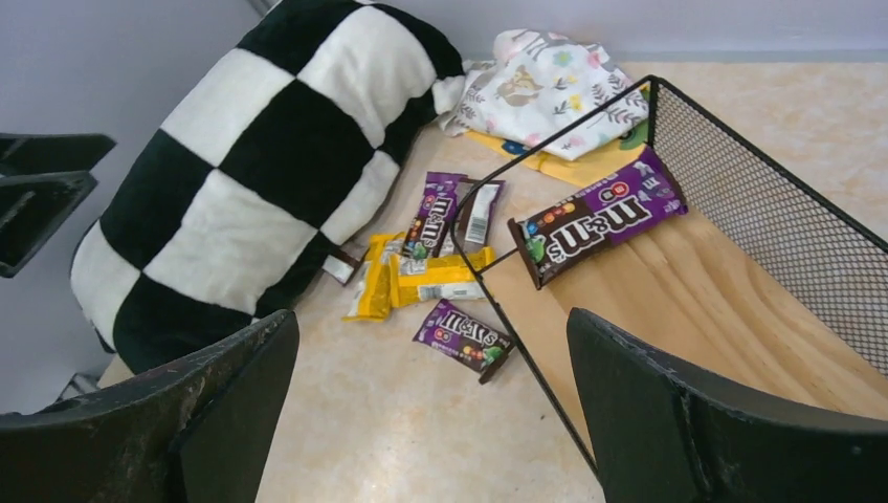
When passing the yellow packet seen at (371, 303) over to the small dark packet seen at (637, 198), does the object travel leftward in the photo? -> No.
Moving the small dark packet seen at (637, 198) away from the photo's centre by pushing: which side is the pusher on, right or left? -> Left.
